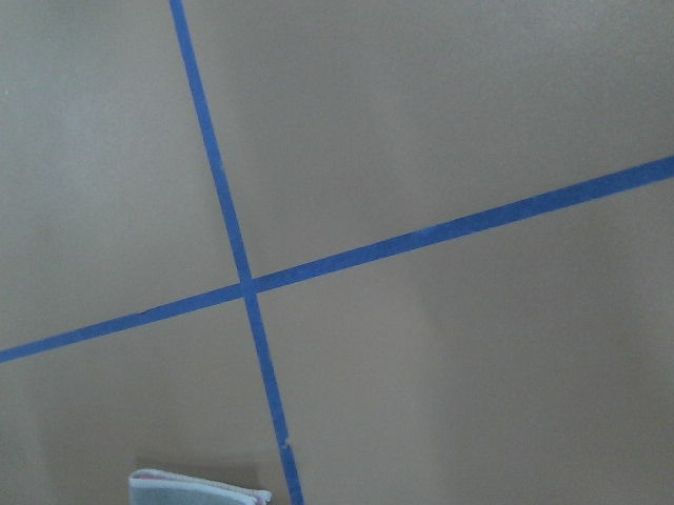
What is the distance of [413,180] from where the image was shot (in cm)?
28.1

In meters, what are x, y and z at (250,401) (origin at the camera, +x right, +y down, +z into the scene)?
(-0.059, 0.102, 0.329)

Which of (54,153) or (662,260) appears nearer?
(662,260)

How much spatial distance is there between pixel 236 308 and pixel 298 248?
63mm

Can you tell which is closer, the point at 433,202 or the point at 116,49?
the point at 433,202

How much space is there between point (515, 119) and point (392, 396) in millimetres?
172

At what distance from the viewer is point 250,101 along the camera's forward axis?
32.2 cm

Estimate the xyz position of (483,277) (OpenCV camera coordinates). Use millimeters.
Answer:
(81, 15, 269)

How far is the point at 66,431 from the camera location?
400 millimetres

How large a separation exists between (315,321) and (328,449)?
0.268ft

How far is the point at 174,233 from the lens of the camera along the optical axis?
1.150 ft

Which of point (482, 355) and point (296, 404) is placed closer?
point (482, 355)

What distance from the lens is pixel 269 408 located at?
1.062ft

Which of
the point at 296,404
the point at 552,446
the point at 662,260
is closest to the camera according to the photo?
the point at 662,260

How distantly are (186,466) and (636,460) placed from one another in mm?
286

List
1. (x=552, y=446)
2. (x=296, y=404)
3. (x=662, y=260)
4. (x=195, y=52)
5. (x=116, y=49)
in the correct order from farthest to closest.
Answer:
(x=116, y=49), (x=195, y=52), (x=296, y=404), (x=552, y=446), (x=662, y=260)

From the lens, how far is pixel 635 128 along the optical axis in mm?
238

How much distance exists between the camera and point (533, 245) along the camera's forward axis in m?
0.258

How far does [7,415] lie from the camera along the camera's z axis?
1.406 ft

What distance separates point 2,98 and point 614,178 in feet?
1.547

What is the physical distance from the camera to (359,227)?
0.295 m

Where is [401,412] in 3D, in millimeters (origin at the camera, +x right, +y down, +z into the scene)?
(38, 97, 289)

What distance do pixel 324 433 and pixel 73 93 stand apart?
1.062 feet
